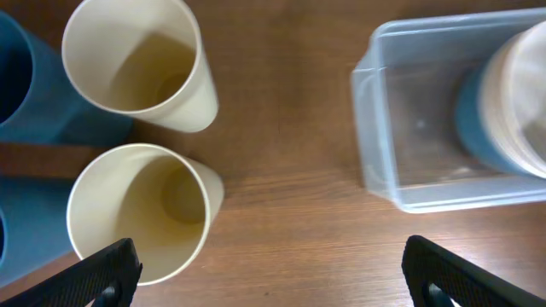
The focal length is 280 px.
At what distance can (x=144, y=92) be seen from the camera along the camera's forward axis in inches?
11.78

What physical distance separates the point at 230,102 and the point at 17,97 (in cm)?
21.0

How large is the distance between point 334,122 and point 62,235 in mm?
309

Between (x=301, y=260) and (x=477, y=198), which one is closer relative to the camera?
(x=477, y=198)

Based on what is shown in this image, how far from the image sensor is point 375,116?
0.883 ft

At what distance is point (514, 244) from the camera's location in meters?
0.36

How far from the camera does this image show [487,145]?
0.30 meters

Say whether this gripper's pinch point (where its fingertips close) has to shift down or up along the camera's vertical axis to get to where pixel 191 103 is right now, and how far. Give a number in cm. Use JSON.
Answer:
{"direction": "up", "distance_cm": 7.4}

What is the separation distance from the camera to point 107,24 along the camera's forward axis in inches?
7.99

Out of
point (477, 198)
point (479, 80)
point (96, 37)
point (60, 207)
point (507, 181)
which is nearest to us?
point (96, 37)

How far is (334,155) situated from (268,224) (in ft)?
0.40

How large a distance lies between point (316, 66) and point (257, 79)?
0.08 metres

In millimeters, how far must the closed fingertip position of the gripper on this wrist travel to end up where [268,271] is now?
273

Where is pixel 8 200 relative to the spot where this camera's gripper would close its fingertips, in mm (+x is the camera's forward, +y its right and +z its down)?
(87, -176, -3)

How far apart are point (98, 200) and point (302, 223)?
228mm

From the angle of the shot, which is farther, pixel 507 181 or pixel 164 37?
pixel 507 181

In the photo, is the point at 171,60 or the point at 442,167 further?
the point at 442,167

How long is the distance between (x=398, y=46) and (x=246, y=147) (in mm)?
214

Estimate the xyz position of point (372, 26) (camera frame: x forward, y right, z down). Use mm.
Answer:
(373, 133, -173)

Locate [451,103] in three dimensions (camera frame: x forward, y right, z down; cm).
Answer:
(36.9, 23.8, -6.8)

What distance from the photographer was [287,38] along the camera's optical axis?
14.42 inches

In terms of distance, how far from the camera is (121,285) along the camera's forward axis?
8.5 centimetres

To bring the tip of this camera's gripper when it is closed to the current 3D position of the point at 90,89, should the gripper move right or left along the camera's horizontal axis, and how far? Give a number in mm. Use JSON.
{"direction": "left", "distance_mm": 129}

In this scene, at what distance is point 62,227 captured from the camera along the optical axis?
0.755 ft

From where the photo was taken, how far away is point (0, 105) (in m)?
0.24

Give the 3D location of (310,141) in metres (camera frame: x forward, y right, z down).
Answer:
(0.358, 0.047, -0.016)

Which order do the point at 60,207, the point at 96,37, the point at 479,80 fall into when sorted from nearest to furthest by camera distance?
1. the point at 96,37
2. the point at 60,207
3. the point at 479,80
